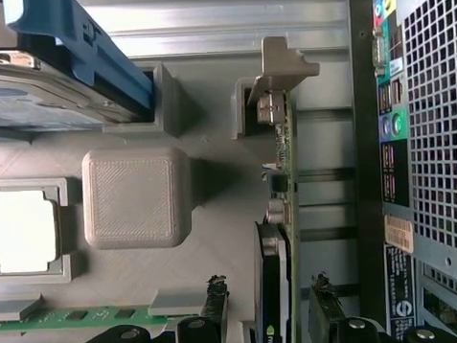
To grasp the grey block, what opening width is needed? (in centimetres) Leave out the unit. 3.1
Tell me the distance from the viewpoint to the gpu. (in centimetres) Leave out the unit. 17.3
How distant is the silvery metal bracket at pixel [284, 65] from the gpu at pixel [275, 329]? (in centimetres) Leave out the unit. 11.7
